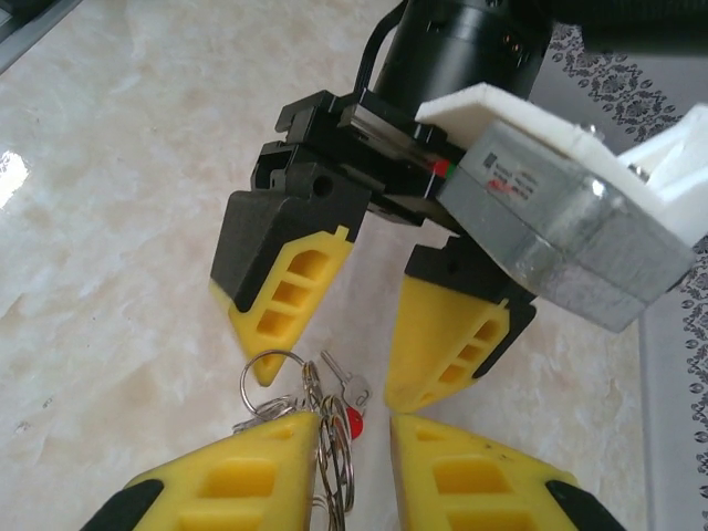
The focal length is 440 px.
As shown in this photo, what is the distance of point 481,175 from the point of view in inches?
4.24

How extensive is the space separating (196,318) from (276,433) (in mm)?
232

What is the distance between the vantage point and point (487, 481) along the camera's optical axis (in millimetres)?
70

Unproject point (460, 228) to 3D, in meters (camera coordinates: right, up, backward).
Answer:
(0.037, 0.015, -0.153)

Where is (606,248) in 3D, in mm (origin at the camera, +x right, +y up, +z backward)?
(48, 4, -82)

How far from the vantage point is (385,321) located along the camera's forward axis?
1.227 ft

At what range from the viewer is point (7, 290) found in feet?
0.80

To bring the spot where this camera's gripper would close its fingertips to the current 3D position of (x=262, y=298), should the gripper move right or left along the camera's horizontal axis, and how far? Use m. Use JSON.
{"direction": "left", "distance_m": 0.028}

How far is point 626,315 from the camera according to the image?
0.10 m

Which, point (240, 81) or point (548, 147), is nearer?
point (548, 147)

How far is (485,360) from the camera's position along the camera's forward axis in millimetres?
178

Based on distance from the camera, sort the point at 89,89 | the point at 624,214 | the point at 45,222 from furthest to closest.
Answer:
the point at 89,89 > the point at 45,222 > the point at 624,214

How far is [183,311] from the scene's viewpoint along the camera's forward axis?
0.29 m

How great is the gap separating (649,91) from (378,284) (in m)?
0.55

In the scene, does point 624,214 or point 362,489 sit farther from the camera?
point 362,489

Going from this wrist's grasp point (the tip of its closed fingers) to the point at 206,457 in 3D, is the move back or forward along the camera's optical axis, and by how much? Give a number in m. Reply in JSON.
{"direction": "back", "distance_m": 0.023}

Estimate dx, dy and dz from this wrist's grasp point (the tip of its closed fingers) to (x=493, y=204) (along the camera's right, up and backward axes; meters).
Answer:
(0.032, 0.051, -0.008)

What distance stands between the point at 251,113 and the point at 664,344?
606 millimetres

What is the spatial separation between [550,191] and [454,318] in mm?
93

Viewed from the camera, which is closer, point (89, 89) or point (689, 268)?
point (689, 268)

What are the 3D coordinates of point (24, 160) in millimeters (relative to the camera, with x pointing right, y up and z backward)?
(-204, 68, -267)

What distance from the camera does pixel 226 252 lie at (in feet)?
0.48

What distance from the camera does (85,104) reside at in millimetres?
296

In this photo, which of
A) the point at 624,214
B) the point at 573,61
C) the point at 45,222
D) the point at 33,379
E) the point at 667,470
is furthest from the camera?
the point at 573,61

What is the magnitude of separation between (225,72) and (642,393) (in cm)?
61.1

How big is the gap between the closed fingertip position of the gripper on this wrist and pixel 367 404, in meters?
0.26

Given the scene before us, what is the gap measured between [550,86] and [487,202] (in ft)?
2.21
